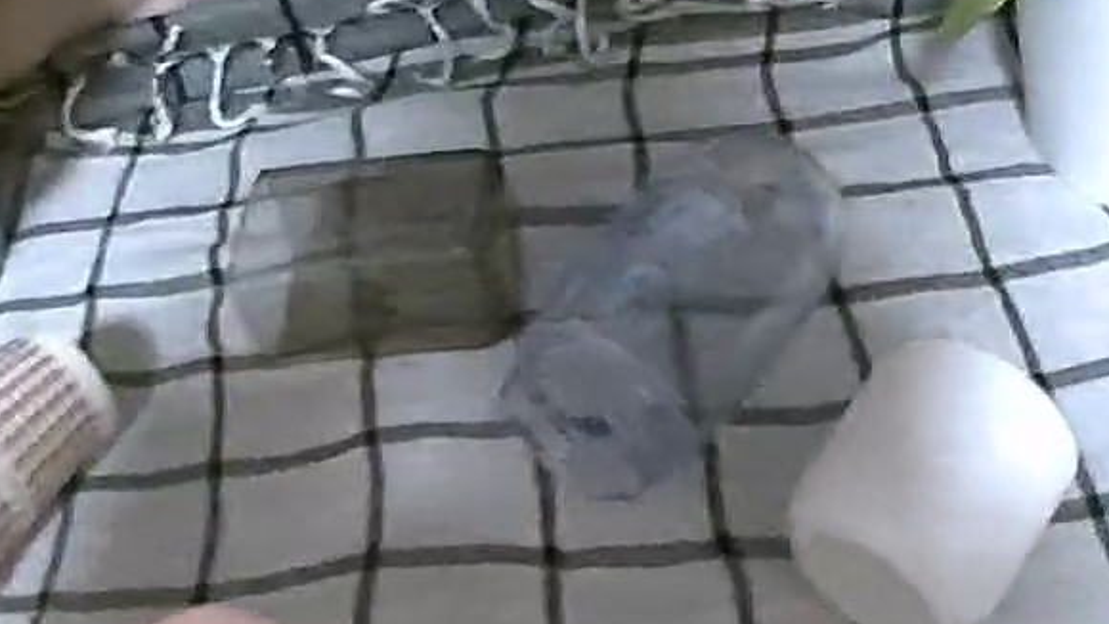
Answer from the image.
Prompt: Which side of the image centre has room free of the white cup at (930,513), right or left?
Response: left

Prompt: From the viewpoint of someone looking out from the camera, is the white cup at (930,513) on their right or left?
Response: right

